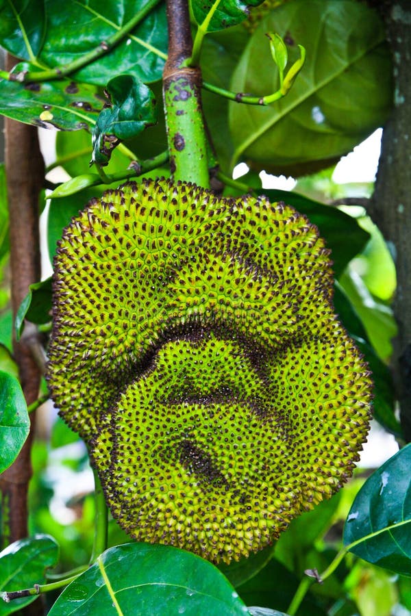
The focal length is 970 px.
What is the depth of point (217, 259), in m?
0.636
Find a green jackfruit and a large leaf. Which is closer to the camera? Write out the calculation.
Green jackfruit: pixel (204, 363), depth ~ 64.4 cm
Large leaf: pixel (327, 226), depth ~ 81.2 cm
Comparison: 64.4 < 81.2
Answer: green jackfruit
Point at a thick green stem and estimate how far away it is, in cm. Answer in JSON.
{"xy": [99, 521], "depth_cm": 69.8}
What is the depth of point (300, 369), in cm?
64.9
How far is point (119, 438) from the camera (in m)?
0.630
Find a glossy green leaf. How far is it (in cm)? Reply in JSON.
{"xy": [373, 363], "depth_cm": 81.4}
